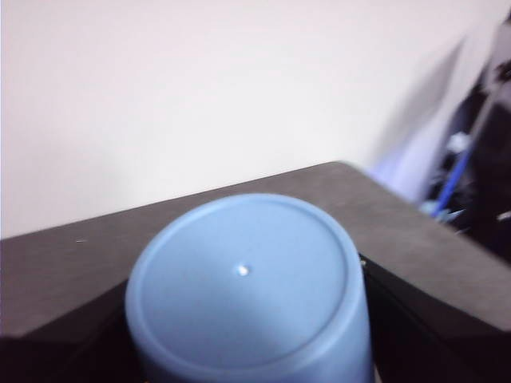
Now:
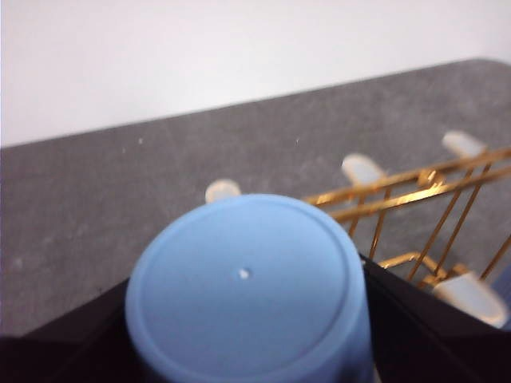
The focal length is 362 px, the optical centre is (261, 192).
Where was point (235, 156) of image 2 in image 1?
hidden
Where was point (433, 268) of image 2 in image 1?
hidden
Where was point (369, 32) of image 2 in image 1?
[255, 151]
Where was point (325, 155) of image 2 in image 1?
hidden
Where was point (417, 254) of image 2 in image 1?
hidden
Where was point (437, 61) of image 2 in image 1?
[306, 166]
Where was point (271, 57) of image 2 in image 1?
[183, 171]
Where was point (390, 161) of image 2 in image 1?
hidden
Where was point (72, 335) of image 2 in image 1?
on the gripper
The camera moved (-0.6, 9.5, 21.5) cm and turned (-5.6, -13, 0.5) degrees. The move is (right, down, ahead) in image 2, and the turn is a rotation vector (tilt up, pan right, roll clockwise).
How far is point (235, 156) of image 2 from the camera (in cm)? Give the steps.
In image 1: hidden, so can't triangulate
Depth by eye ≈ 51.1 cm
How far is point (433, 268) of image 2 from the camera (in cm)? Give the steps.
In image 1: hidden, so can't triangulate
Depth by eye ≈ 36.1 cm
